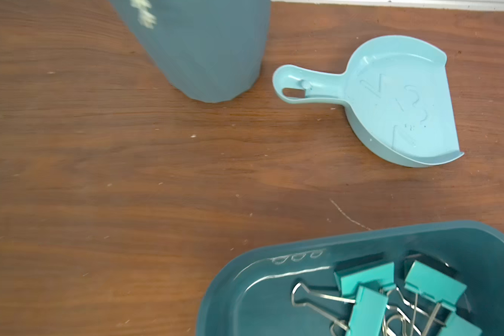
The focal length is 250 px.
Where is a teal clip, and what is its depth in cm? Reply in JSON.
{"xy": [371, 302], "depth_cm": 21.6}
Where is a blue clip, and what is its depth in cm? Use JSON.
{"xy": [426, 280], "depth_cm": 23.1}
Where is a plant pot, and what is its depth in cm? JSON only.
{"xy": [203, 43], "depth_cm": 19.1}
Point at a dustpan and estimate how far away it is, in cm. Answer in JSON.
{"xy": [391, 90], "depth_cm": 28.3}
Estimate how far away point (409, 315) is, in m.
0.234
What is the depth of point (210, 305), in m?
0.165
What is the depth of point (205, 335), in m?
0.162
